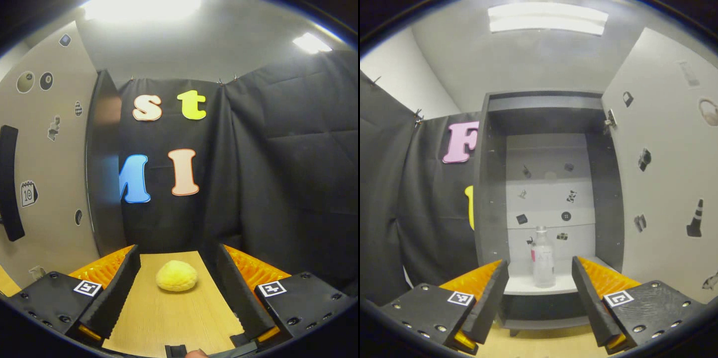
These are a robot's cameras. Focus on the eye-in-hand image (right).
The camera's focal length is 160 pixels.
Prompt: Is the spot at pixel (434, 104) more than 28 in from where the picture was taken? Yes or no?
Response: Yes.

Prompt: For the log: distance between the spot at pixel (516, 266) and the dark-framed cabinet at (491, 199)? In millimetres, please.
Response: 344 mm.

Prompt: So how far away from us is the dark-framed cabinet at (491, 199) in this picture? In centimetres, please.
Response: 44.9 cm.

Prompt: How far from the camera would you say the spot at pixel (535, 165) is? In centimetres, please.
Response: 69.6 cm.

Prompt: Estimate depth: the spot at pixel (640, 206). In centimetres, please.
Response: 28.6 cm.

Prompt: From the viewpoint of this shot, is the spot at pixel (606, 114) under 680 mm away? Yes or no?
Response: Yes.

